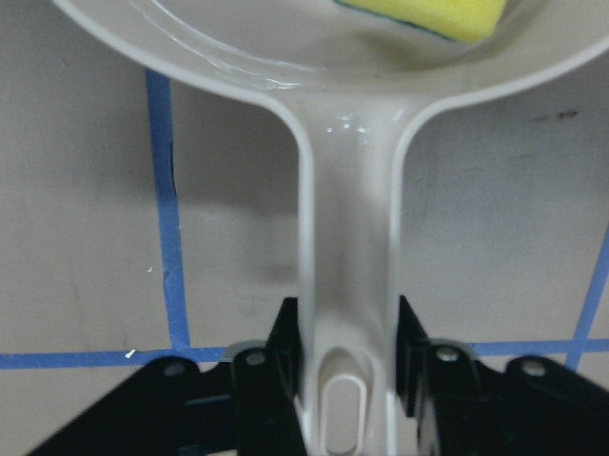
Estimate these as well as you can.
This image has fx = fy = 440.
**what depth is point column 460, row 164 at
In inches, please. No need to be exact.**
9 in

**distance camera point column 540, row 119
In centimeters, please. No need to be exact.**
22 cm

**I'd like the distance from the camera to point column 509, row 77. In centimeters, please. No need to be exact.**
14 cm

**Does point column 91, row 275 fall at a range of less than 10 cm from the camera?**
no

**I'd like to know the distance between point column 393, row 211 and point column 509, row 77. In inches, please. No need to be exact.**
2 in

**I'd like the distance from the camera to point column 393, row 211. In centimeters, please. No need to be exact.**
14 cm

